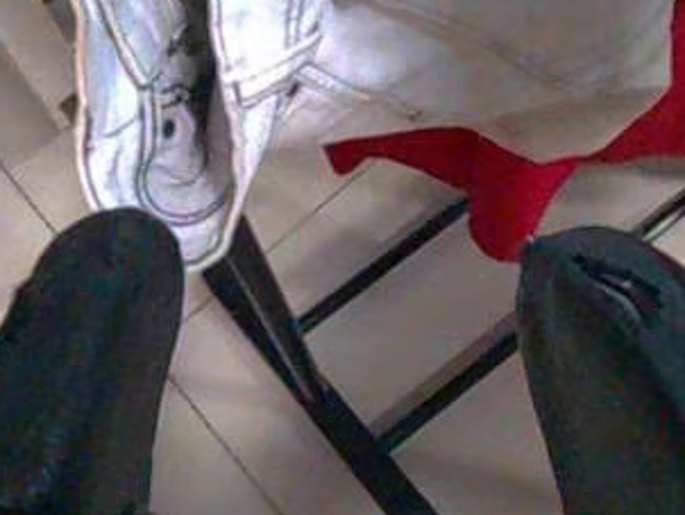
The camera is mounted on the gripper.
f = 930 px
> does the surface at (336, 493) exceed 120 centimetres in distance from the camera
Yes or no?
no
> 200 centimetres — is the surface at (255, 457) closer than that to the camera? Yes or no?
yes
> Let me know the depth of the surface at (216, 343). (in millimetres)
955 millimetres
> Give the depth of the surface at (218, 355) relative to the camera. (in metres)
0.950 metres
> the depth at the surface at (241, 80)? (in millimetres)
282 millimetres
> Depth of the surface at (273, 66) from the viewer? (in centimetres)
29.0 centimetres
